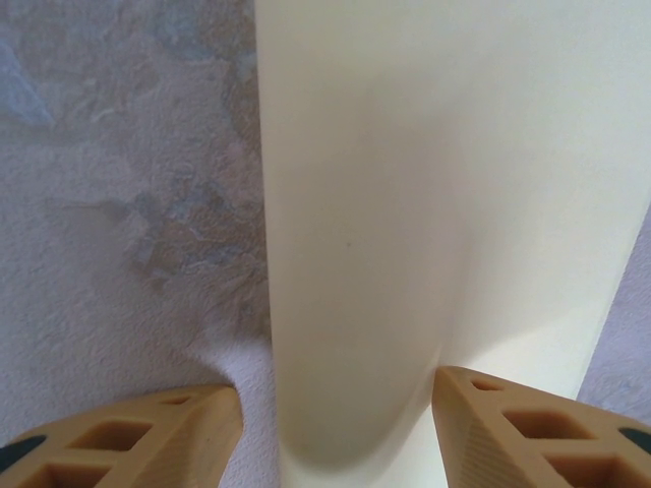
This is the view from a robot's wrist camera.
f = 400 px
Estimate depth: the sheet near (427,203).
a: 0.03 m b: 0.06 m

b

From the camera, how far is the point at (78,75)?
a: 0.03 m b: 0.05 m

b

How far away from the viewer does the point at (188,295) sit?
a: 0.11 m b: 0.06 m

b

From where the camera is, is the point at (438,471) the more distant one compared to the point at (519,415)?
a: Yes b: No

a

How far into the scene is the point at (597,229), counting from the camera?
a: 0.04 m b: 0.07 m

b

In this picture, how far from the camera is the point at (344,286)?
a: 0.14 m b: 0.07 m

b

